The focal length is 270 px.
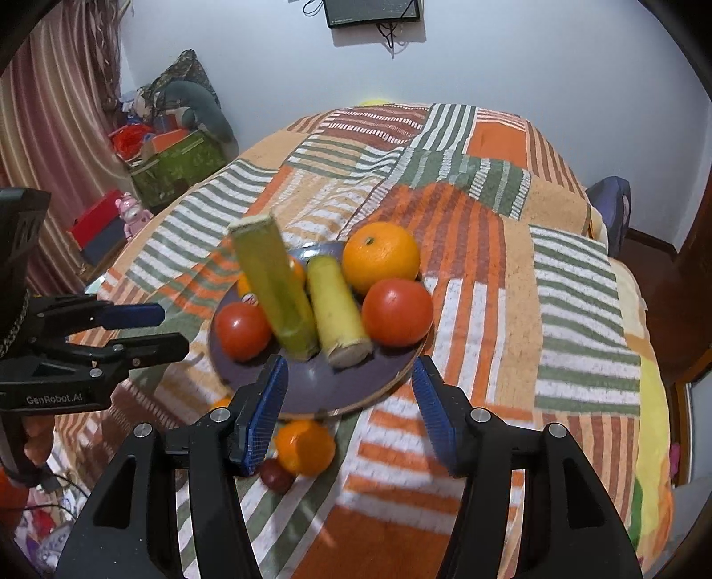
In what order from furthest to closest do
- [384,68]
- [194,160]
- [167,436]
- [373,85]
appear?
[194,160] > [373,85] > [384,68] > [167,436]

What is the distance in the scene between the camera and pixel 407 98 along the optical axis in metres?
1.001

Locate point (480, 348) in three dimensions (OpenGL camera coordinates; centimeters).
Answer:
(10.2, -4.0, -19.3)

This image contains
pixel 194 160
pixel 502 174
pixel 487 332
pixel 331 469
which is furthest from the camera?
pixel 194 160

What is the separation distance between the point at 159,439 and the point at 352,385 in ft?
0.457

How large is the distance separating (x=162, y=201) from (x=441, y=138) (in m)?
1.523

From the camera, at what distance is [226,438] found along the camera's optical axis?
0.224 ft

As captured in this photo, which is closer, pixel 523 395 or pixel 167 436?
pixel 167 436

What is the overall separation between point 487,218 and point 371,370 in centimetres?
24.0

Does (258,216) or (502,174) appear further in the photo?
(502,174)

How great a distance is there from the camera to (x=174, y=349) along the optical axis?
0.139m

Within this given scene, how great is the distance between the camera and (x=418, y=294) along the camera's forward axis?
18.0 cm

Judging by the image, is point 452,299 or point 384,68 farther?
point 384,68

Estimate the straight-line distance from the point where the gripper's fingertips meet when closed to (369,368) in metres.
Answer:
0.070

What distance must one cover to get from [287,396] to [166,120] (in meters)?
1.657

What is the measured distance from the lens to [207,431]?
6.6 centimetres

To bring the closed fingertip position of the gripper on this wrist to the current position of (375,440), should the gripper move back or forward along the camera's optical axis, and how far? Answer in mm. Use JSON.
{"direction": "forward", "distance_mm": 30}

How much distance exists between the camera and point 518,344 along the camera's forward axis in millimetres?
182

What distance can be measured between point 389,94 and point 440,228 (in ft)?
3.664

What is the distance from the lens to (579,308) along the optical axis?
0.195 m

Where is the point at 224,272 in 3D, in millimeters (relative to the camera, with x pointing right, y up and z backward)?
(-153, 28, -315)

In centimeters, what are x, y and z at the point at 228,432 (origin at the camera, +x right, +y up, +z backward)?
(-3.6, -4.1, -7.0)

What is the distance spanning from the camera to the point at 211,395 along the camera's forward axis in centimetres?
19.8

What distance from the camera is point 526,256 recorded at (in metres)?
0.240

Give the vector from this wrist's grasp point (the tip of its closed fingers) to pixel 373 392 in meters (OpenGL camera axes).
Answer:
(0.015, -0.026, -0.042)

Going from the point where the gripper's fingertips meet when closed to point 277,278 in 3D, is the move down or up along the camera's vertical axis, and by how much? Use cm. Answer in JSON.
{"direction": "up", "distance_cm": 4.8}

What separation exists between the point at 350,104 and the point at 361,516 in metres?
1.433
